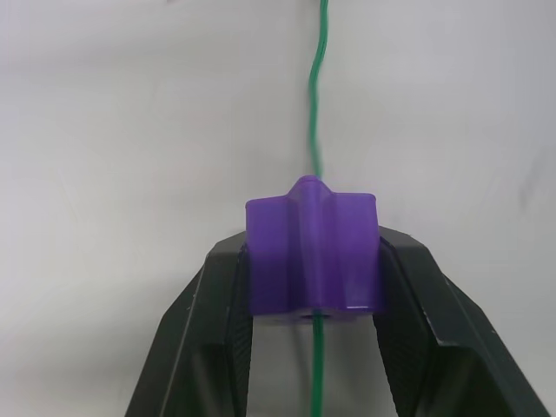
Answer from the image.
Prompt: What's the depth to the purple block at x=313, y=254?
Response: 0.073 meters

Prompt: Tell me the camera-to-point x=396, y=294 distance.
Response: 0.071 meters

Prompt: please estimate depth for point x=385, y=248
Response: 0.078 meters

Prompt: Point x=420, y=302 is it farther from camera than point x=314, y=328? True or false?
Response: False

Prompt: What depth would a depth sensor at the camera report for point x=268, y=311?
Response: 0.076 meters

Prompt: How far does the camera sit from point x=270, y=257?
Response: 0.081 meters

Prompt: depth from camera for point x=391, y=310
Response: 0.074 meters

